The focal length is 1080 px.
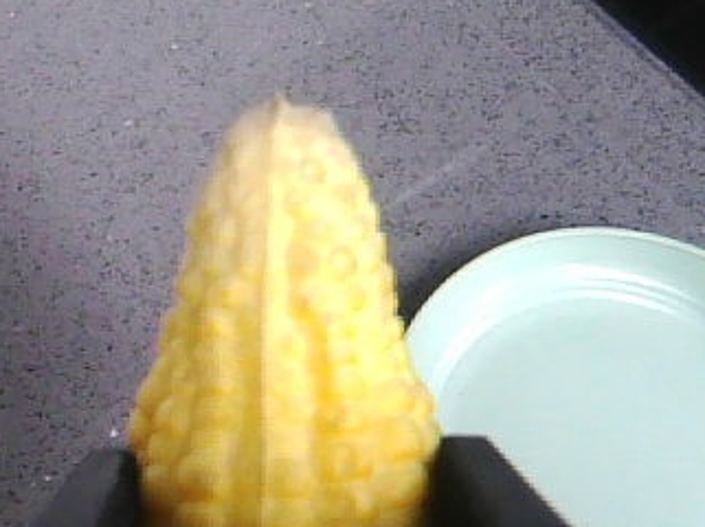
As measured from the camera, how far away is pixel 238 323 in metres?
0.105

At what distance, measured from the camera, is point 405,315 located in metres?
0.469

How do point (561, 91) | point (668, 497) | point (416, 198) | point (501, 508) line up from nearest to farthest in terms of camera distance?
1. point (501, 508)
2. point (668, 497)
3. point (416, 198)
4. point (561, 91)

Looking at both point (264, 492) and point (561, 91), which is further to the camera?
point (561, 91)

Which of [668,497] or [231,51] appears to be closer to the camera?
[668,497]

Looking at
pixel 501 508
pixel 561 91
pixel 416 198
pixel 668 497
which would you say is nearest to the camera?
pixel 501 508

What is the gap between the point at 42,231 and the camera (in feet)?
1.560

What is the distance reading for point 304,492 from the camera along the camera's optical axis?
101mm

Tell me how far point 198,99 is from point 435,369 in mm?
181

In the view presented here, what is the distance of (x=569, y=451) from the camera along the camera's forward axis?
44.3 cm

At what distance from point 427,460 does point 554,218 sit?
408 mm

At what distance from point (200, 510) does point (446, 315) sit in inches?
13.88

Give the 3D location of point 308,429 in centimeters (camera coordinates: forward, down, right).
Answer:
(10.3, 1.6, -0.4)

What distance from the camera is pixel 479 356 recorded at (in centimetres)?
45.5

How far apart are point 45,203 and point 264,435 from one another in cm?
40.5

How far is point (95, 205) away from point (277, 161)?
388 millimetres

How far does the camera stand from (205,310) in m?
0.107

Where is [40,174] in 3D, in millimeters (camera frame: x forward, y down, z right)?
(490, -41, -143)

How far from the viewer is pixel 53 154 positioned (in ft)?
1.626

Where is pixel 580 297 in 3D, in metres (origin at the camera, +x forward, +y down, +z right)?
(0.474, 0.014, 0.097)

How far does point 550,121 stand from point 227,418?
1.491 feet

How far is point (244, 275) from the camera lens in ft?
0.351

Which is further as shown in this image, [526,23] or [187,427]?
[526,23]
